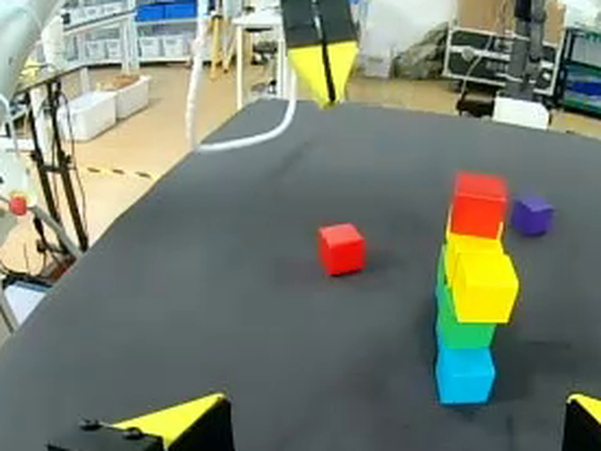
Query: How far off is pixel (353, 160) from whoever took this picture?
(1) 0.59 metres
(2) 0.91 metres
Result: (1) 0.59 metres
Query: Checking: how far is pixel (75, 42) from my camera right now?
(1) 2.04 metres
(2) 4.37 metres
Result: (2) 4.37 metres
Query: Does the camera see pixel (157, 129) from a shorter distance than pixel (599, 266)?
(1) Yes
(2) No
Result: (2) No
Query: What's the straight distance from pixel (599, 266) over to pixel (92, 395)?
(1) 0.67 metres
(2) 0.45 metres
Result: (2) 0.45 metres
Query: Camera-to-pixel (92, 395) range?
(1) 0.14 metres
(2) 0.28 metres
Result: (2) 0.28 metres
Query: How far is pixel (86, 245) located from pixel (353, 160)?
(1) 6.29 metres
(2) 2.92 metres
(3) 1.36 metres
Result: (3) 1.36 metres
